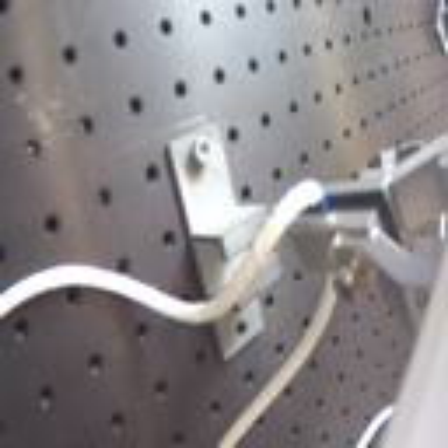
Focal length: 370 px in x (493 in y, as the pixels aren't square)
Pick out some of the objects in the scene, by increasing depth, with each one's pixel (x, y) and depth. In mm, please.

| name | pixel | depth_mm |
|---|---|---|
| silver metal bracket | [222, 232] | 158 |
| metal screw | [201, 148] | 175 |

